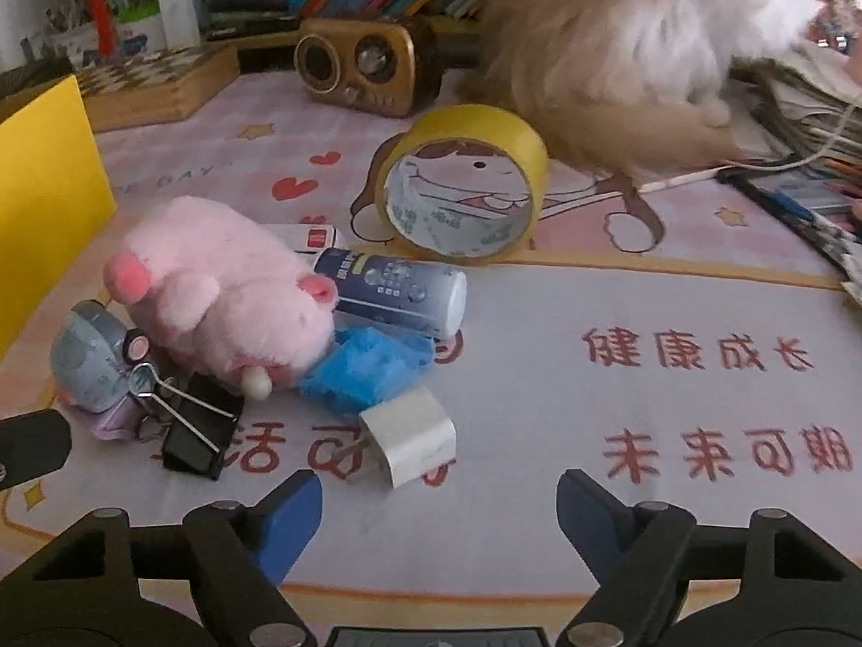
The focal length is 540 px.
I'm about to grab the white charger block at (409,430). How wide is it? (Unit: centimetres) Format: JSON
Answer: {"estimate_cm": 2.9}
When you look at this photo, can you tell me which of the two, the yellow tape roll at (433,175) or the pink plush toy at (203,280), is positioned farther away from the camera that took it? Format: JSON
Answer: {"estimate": "yellow tape roll"}
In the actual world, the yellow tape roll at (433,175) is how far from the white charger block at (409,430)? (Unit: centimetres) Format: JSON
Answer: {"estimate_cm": 23.4}
